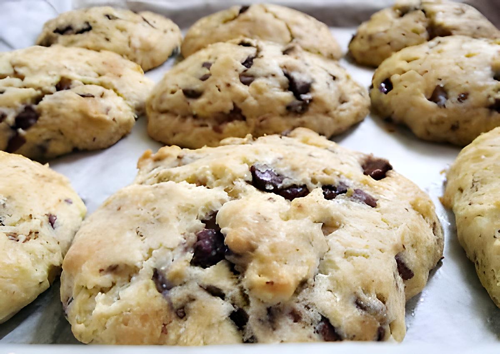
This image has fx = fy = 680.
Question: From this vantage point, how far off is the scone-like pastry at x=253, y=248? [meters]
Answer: 0.15 m

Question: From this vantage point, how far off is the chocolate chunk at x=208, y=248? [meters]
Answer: 0.15 m

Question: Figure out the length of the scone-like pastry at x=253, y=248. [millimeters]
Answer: 86 mm

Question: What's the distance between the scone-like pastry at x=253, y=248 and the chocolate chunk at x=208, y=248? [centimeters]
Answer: 1 cm

